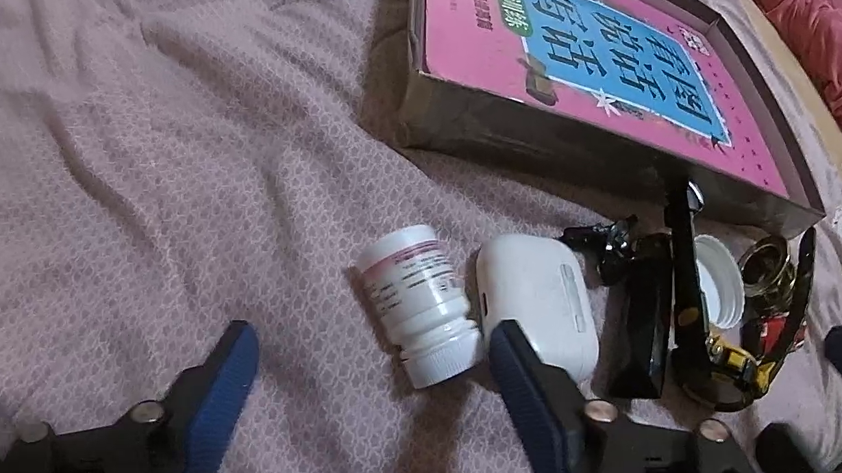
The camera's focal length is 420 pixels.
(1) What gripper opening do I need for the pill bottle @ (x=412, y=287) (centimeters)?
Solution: Probably around 2.7 cm.
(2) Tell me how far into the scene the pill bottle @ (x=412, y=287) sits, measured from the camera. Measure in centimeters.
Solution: Approximately 12.3 cm.
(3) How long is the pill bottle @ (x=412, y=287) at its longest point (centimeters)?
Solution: Around 4.8 cm long.
